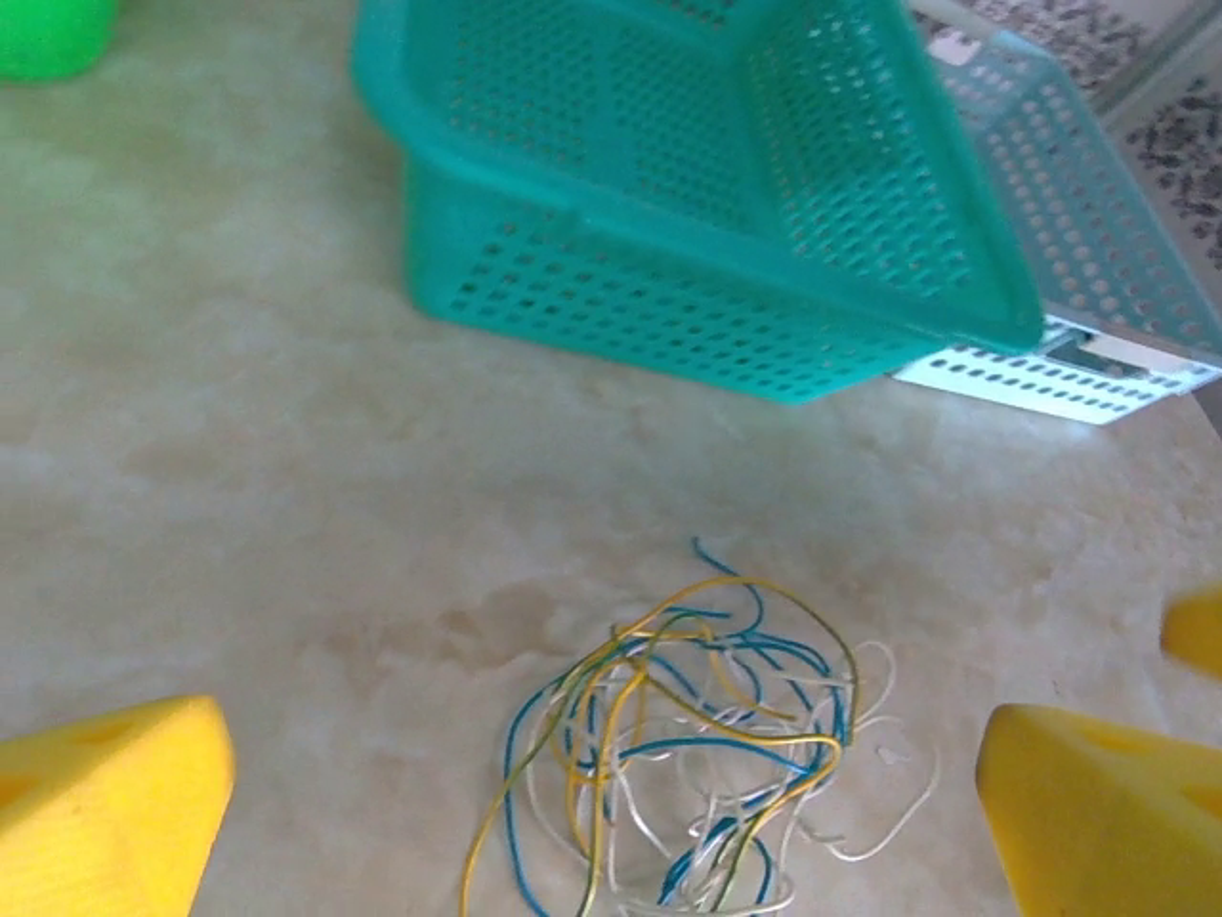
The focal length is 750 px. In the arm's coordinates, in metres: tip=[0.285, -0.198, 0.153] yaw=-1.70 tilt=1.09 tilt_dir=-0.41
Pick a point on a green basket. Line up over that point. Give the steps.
Green basket: pixel (52, 39)
Spot straight below the gripper: (358, 843)
Gap right in the image ≈ -0.148 m
Gap up in the image ≈ 0.235 m
Image right, in the arm's axes = (cos(yaw), sin(yaw)) = (cos(-1.70), sin(-1.70)) = (-0.129, -0.992)
Image up, in the arm's axes = (-sin(yaw), cos(yaw)) = (0.992, -0.129)
Move = gap right × image right + gap up × image up = -0.148 × (-0.129, -0.992) + 0.235 × (0.992, -0.129) = (0.252, 0.117) m
Goal = tip + move = (0.285, -0.198) + (0.252, 0.117) = (0.537, -0.081) m
Distance to move = √(0.252² + 0.117²) = 0.278 m
Already lined up (within 0.02 m)? 0.278 ≥ 0.02, so no
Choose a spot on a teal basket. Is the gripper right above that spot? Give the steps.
Teal basket: pixel (722, 191)
Spot straight below the gripper: (358, 843)
Gap right in the image ≈ 0.140 m
Gap up in the image ≈ 0.333 m
Image right, in the arm's axes = (cos(yaw), sin(yaw)) = (cos(-1.70), sin(-1.70)) = (-0.129, -0.992)
Image up, in the arm's axes = (-sin(yaw), cos(yaw)) = (0.992, -0.129)
Move = gap right × image right + gap up × image up = 0.140 × (-0.129, -0.992) + 0.333 × (0.992, -0.129) = (0.312, -0.182) m
Goal = tip + move = (0.285, -0.198) + (0.312, -0.182) = (0.597, -0.380) m
Distance to move = √(0.312² + (-0.182)²) = 0.361 m
Lined up (within 0.02 m)? 0.361 ≥ 0.02, so no
